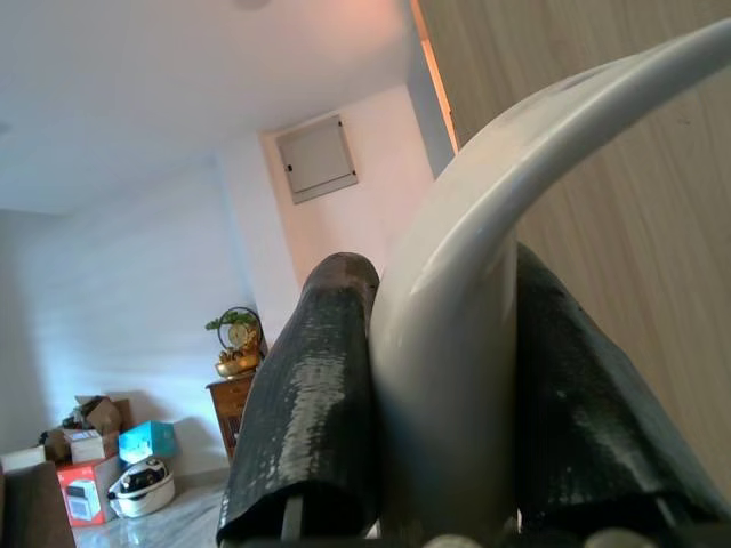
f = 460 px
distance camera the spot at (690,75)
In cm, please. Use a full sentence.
The spot at (690,75) sits 8.4 cm from the camera.
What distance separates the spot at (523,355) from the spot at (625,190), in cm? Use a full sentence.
The distance of the spot at (523,355) from the spot at (625,190) is about 73.9 cm.
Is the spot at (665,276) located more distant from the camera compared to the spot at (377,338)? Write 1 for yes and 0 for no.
1
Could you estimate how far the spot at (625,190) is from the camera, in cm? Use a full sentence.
Seen from the camera, the spot at (625,190) lies at a depth of 68.9 cm.
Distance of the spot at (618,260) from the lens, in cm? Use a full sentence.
The spot at (618,260) sits 69.3 cm from the camera.
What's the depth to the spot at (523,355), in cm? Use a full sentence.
From the look of it, the spot at (523,355) is 6.2 cm from the camera.
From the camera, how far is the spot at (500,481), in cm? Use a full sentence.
The scene depth at the spot at (500,481) is 6.1 cm.
